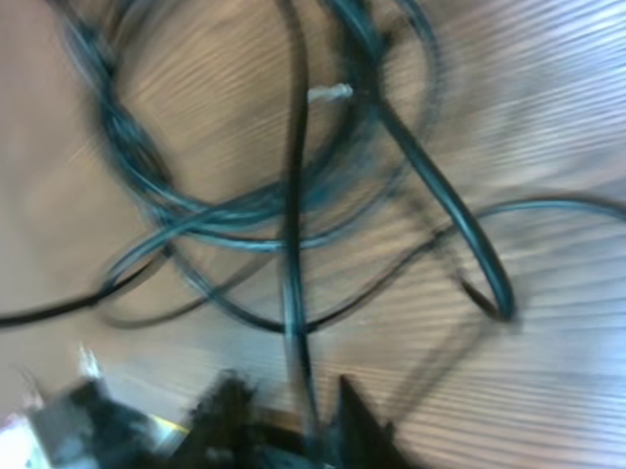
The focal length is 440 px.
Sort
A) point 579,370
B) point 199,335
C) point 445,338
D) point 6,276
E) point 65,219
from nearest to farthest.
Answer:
point 579,370, point 445,338, point 199,335, point 65,219, point 6,276

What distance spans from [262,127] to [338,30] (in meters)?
0.094

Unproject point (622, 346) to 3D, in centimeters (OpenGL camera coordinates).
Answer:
(14.7, -5.3, -21.1)

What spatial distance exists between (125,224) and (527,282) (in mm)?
458

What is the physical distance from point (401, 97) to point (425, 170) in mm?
42

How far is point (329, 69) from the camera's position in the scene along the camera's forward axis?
263 mm

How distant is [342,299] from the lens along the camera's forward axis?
0.324m

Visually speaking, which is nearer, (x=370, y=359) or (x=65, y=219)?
(x=370, y=359)

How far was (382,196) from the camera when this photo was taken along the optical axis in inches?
10.61

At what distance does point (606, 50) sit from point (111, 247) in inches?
22.63

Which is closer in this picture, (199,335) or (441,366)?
(441,366)

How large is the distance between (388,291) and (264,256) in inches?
4.68

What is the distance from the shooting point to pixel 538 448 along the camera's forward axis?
26.0cm

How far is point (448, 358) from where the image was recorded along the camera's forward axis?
28.0cm

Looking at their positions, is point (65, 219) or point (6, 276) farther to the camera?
point (6, 276)

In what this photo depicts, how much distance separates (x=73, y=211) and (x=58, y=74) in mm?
209

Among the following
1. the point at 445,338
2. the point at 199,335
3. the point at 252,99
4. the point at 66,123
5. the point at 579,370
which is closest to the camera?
the point at 579,370

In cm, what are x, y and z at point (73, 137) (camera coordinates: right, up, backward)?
(-30.9, 12.5, -54.6)

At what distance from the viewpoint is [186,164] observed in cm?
39.5

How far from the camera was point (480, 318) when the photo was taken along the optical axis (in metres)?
0.255

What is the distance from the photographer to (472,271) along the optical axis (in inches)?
9.76

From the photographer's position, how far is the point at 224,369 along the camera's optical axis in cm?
48.8

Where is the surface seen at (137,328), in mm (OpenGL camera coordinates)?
(-257, -138, -625)
